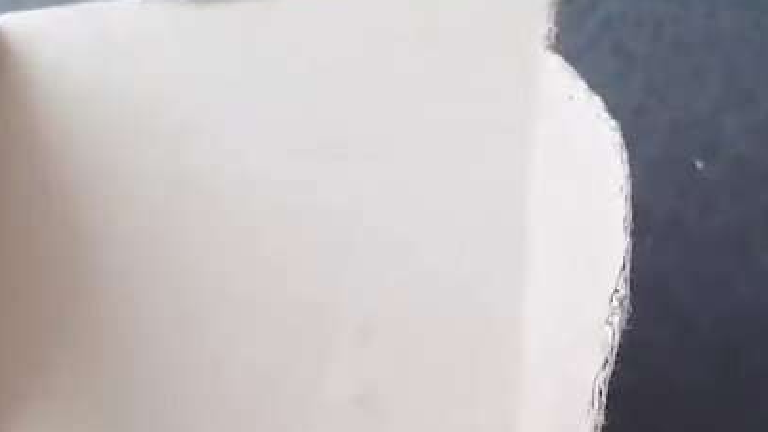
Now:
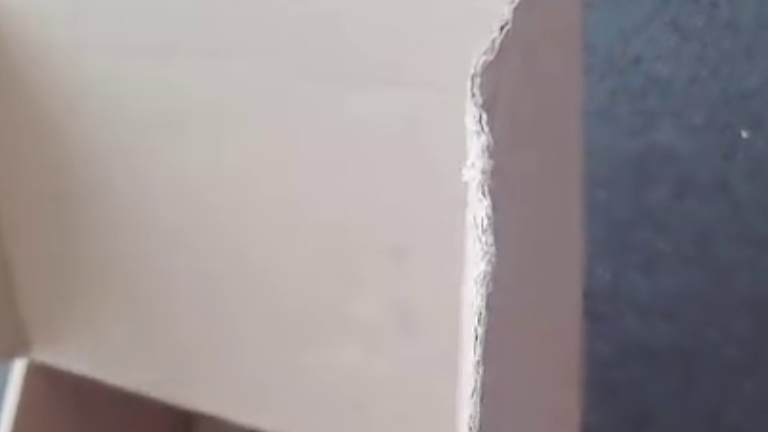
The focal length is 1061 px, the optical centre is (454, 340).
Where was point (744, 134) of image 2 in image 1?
[698, 165]
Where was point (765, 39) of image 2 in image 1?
[715, 59]
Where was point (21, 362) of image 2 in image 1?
out of view
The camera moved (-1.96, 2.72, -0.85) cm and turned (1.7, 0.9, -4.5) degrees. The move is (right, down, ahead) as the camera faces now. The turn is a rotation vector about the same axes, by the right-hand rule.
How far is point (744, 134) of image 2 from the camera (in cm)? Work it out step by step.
Same point in image 1: (698, 165)
Lens distortion: too large to triangulate
Estimated depth ≈ 31.3 cm
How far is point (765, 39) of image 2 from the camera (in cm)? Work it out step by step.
Same point in image 1: (715, 59)
Lens distortion: too large to triangulate
Estimated depth ≈ 31.7 cm
